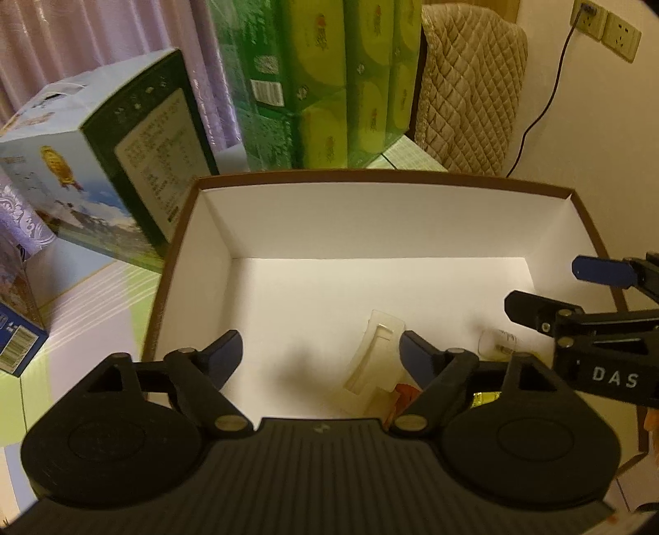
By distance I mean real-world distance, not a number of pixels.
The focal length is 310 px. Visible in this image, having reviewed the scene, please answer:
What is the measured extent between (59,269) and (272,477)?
0.456 metres

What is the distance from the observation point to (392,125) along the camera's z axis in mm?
391

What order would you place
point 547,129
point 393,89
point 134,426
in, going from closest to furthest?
point 134,426 → point 393,89 → point 547,129

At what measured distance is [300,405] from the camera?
0.240 meters

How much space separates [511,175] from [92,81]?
961 mm

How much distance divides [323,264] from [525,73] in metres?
0.734

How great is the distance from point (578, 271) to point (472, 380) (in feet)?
0.508

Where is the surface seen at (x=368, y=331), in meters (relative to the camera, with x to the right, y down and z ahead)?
(0.038, 0.058, 0.248)

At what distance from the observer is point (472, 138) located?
0.600 meters

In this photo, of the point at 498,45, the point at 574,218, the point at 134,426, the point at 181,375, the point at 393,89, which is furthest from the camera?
the point at 498,45

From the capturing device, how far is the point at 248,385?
249 mm

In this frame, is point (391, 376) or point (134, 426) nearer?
point (134, 426)

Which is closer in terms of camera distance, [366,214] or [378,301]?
[366,214]

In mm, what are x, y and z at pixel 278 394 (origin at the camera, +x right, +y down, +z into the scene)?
(-37, 115, 246)

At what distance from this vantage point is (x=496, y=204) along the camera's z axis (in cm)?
23.6

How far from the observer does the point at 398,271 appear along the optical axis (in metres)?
0.306

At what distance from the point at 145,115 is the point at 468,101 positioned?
1.858 ft

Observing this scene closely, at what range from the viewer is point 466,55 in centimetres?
42.0

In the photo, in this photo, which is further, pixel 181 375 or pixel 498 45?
pixel 498 45

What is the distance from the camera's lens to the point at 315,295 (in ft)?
0.968

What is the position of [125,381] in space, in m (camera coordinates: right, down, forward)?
(-0.056, 0.034, 0.070)

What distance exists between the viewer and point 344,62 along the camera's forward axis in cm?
24.5

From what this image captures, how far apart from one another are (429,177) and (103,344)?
0.360 m
